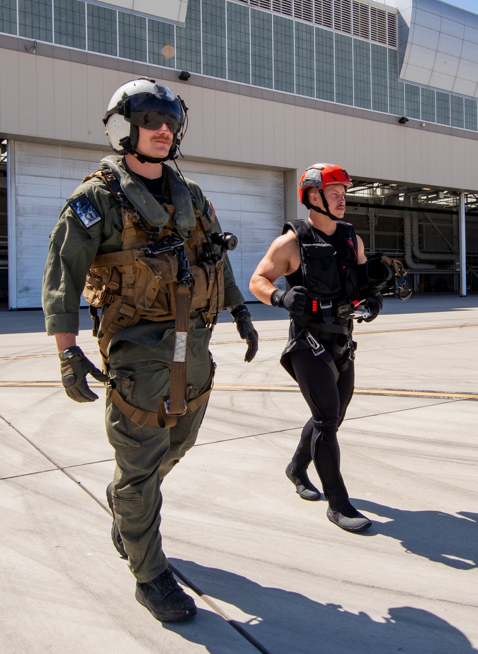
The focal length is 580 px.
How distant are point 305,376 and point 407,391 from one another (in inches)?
132

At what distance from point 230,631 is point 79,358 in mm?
1172

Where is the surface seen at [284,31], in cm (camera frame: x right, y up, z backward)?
(205, 1336, -2597)

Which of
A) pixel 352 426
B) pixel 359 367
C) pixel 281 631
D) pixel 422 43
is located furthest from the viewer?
pixel 422 43

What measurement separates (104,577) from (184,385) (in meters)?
0.97

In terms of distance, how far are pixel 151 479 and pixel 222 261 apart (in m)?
1.06

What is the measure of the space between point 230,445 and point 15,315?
56.3ft

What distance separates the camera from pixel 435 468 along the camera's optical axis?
3877mm

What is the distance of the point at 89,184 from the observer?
2427mm

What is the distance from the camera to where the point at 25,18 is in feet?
66.6

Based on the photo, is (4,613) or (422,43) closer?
(4,613)

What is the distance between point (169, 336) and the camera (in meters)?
2.42

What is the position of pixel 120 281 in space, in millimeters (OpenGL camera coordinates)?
(-493, 187, -2387)

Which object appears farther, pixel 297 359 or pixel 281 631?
pixel 297 359

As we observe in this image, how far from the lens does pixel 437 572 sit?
260 centimetres

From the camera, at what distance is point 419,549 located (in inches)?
111

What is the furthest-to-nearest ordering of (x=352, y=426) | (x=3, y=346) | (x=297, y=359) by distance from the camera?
(x=3, y=346) → (x=352, y=426) → (x=297, y=359)

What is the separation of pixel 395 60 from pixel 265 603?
31240 millimetres

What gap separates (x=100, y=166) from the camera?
8.64 feet

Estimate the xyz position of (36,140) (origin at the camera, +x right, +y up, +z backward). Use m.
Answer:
(-7.63, 7.01, -21.62)

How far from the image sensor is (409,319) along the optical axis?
16.3 metres

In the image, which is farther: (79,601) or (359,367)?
(359,367)

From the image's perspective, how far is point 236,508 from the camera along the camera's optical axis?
10.8 feet
